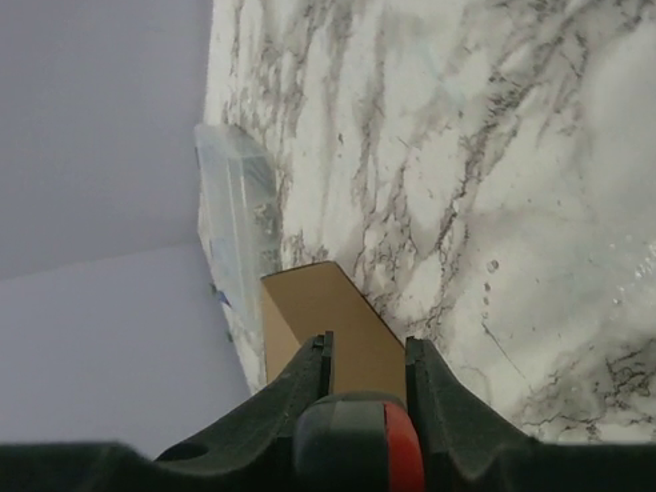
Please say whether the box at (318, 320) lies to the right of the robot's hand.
no
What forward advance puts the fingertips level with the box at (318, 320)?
0.135m
